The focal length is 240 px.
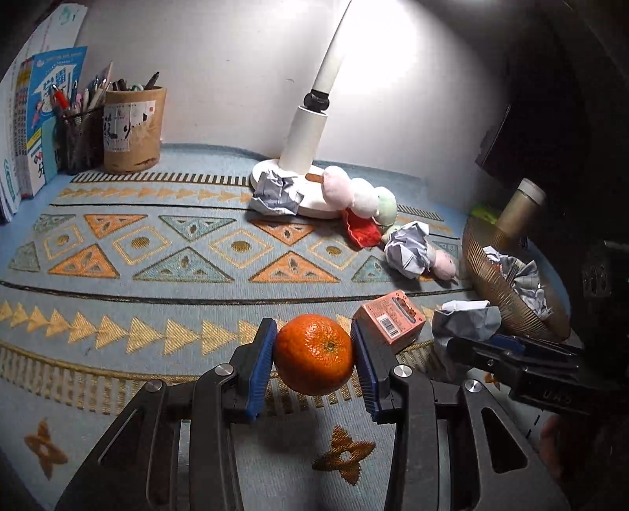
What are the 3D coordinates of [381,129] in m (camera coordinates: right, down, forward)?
(0.136, -0.258, 0.405)

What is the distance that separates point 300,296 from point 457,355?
0.135 metres

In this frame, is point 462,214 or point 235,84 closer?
point 235,84

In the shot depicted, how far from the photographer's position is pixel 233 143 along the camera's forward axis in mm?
359

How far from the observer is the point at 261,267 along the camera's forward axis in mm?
213

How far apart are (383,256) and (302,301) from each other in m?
0.136

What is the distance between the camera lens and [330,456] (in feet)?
0.365

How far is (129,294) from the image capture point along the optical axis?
5.70 inches

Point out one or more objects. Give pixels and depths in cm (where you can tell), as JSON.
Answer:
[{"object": "black mesh cup", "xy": [81, 140]}, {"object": "tan cylindrical pot", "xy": [132, 130], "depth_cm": 21.3}, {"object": "small pink carton", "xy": [389, 318], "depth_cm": 18.6}, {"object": "gold-coloured bottle", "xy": [519, 210]}, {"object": "orange", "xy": [313, 354], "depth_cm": 9.5}, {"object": "patterned mat", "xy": [165, 275], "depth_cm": 17.0}]

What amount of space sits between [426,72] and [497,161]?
0.240 metres

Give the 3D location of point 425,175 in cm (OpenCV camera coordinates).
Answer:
(27.4, -20.6, 50.7)

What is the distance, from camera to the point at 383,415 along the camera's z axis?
0.209 ft

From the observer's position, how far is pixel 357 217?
0.922 ft

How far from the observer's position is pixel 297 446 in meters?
0.112

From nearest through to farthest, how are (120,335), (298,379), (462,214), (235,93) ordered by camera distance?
(298,379) → (120,335) → (235,93) → (462,214)

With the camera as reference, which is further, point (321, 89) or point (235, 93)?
point (235, 93)

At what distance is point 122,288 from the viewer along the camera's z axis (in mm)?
145

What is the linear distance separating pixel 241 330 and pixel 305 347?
0.081 m
